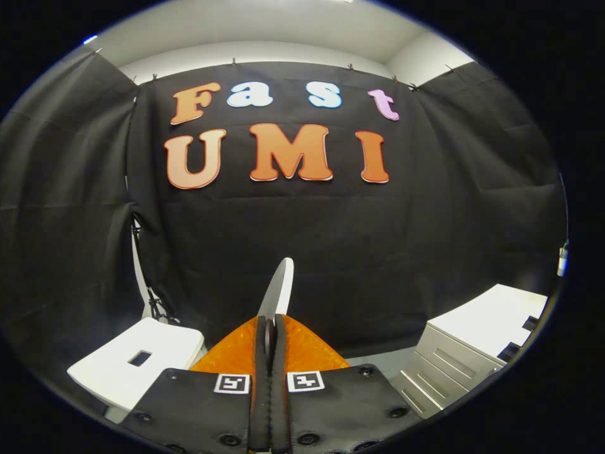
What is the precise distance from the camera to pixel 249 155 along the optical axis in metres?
0.907

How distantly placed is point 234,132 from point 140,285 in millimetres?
1103

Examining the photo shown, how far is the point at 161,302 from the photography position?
0.968 meters

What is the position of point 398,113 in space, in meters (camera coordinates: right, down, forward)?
(0.655, -0.832, 1.031)

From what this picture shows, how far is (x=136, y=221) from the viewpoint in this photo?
0.866 m

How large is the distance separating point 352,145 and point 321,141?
170 millimetres

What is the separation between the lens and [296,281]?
3.311 feet

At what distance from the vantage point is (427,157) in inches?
41.55

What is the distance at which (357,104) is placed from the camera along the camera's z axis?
0.988 metres

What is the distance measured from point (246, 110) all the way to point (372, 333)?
1.684 metres

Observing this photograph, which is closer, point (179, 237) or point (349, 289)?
point (179, 237)

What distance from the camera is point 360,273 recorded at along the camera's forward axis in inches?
41.19

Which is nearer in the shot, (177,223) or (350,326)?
(177,223)

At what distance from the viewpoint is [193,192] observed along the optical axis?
2.954 ft

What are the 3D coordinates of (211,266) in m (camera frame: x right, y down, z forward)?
(-0.462, 0.232, 0.966)

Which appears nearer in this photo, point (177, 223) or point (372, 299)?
point (177, 223)

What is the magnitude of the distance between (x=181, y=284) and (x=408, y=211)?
1377 mm
